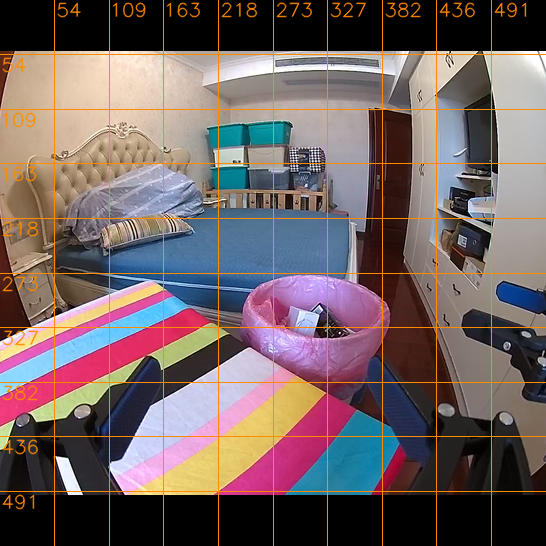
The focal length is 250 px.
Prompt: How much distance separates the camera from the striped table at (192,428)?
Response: 0.21 m

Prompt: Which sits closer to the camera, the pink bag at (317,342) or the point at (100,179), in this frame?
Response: the pink bag at (317,342)

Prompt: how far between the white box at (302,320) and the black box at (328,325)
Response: 0.07 m

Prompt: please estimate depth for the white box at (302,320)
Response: 0.38 m

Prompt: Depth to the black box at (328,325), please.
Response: 0.42 m

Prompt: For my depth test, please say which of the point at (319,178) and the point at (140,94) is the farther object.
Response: the point at (319,178)

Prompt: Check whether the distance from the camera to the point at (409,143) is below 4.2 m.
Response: yes

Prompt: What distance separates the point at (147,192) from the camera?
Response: 1.71 m

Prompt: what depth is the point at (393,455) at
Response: 0.18 m

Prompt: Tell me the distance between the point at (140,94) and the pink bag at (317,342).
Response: 3.04 m

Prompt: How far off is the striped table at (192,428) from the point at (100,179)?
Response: 2.26 m

